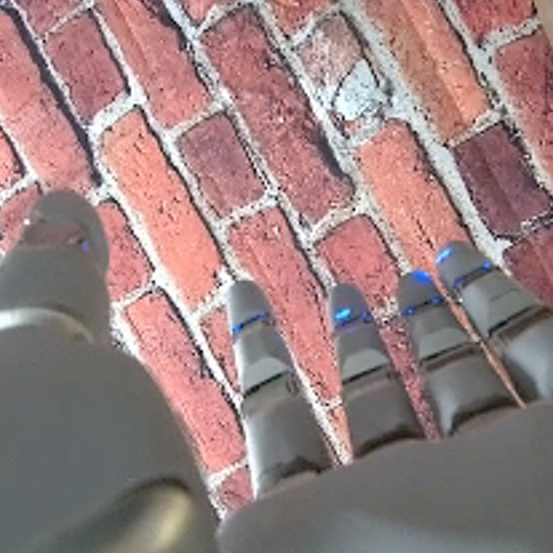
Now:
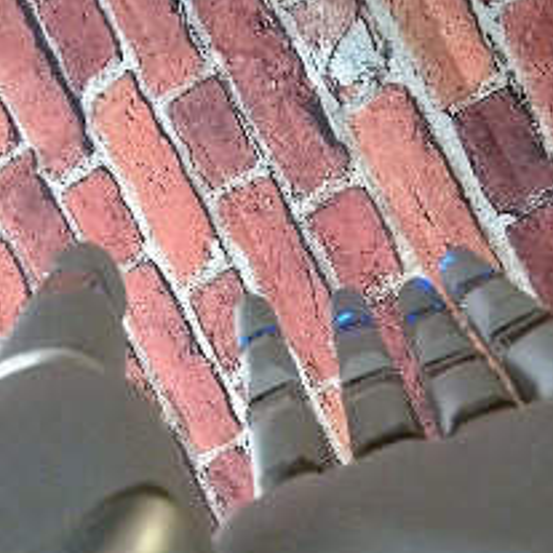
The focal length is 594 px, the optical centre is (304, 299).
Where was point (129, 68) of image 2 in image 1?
[137, 102]
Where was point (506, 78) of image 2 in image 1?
[500, 115]
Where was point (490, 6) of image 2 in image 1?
[483, 48]
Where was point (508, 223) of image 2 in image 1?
[505, 247]
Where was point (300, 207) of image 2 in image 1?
[308, 234]
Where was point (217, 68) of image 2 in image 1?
[225, 103]
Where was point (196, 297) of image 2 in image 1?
[206, 324]
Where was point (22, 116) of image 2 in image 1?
[27, 148]
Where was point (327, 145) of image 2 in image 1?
[333, 176]
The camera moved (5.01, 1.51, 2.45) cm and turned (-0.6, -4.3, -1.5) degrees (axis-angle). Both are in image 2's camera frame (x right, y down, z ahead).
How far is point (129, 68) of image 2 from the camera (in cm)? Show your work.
Same point in image 1: (137, 102)
Lens distortion: small, but non-square pixels can throw off triangulation
Depth by eye ≈ 54.5 cm
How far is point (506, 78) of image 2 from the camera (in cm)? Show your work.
Same point in image 1: (500, 115)
Lens distortion: small, but non-square pixels can throw off triangulation
Depth by eye ≈ 47.6 cm
